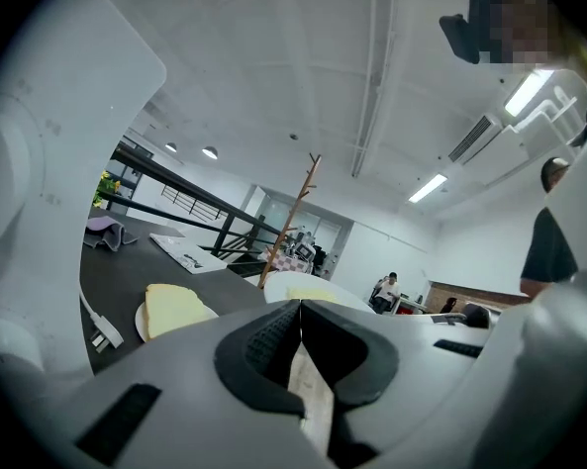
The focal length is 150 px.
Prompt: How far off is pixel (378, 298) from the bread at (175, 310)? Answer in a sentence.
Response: I'd say 3.84 m.

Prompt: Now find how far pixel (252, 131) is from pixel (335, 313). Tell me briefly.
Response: Around 4.88 m, point to point.

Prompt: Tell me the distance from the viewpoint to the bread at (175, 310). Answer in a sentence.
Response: It's 0.19 m away.

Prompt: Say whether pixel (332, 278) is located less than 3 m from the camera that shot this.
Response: no

